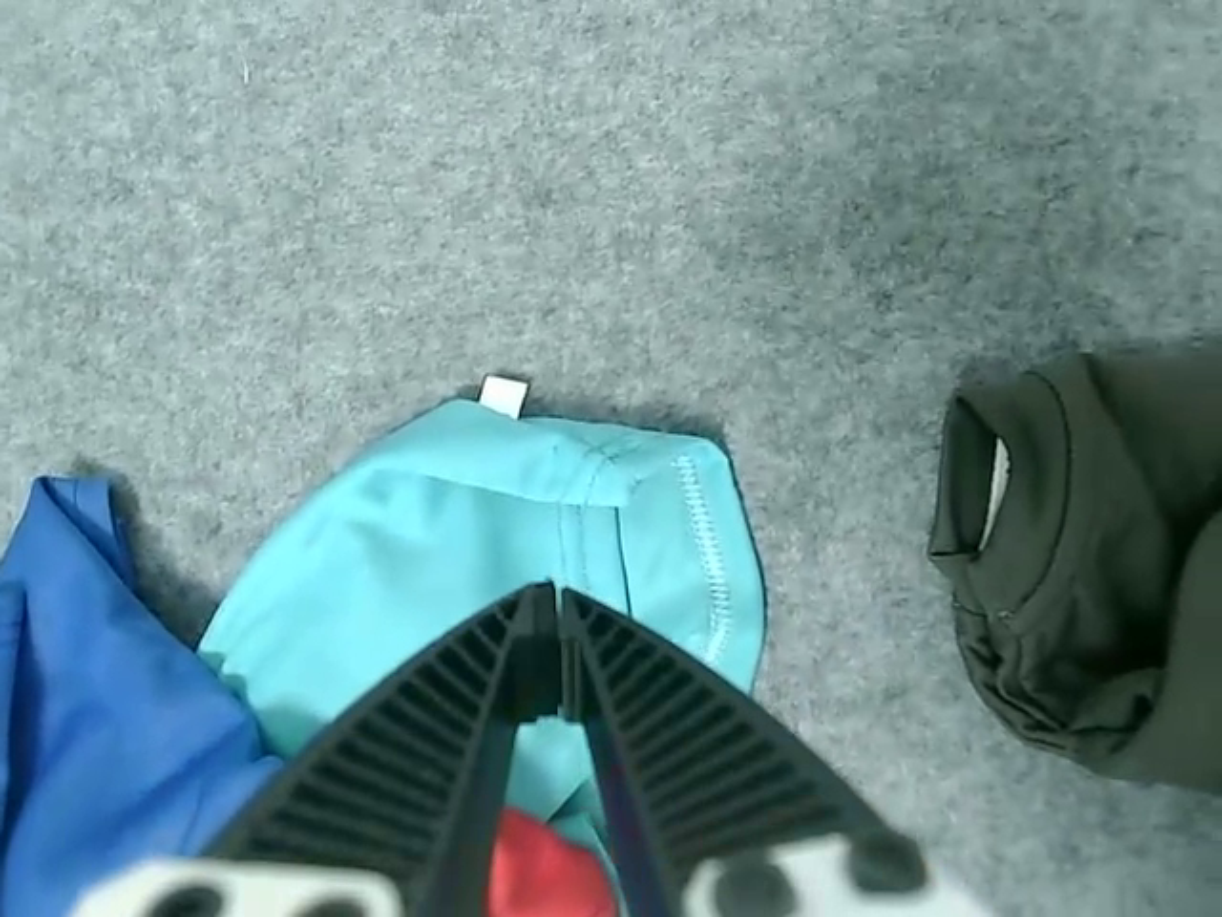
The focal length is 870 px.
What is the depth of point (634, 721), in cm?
10.0
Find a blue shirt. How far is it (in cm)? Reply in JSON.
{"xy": [77, 709], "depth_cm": 25.5}
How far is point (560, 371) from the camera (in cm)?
24.4
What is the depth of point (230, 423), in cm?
26.8
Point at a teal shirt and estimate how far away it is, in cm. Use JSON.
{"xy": [480, 554], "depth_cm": 24.5}
